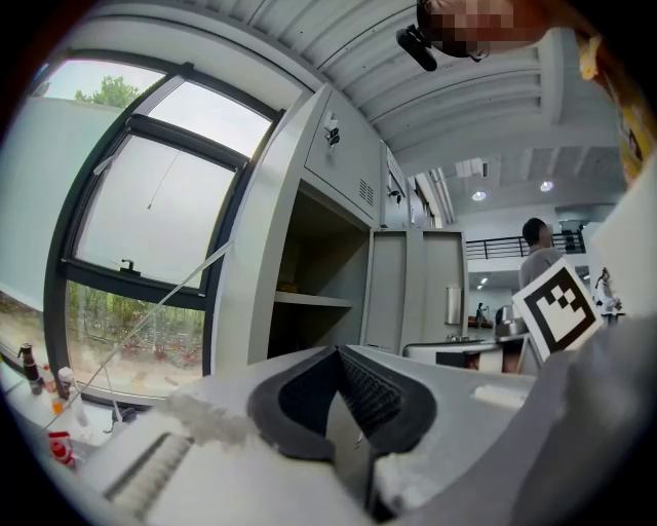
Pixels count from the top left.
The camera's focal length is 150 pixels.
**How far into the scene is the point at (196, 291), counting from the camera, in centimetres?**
Approx. 63.3 centimetres

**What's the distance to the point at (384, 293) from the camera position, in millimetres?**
Approx. 383 millimetres

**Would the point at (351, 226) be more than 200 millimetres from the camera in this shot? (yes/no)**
Yes

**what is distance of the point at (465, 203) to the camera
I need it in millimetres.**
Approx. 4118 millimetres

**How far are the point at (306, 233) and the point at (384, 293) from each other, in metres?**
Approx. 0.356 metres

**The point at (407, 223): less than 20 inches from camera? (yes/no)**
No

